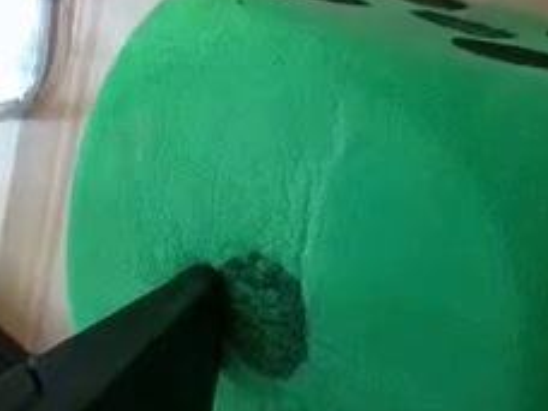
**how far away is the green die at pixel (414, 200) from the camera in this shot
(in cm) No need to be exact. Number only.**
8

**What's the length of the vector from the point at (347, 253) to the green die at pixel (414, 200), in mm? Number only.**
11

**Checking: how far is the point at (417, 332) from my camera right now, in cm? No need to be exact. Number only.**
8

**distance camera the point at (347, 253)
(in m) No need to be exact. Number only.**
0.09

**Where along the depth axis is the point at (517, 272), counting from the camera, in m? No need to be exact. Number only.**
0.08

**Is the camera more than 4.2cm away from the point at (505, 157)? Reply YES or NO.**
YES

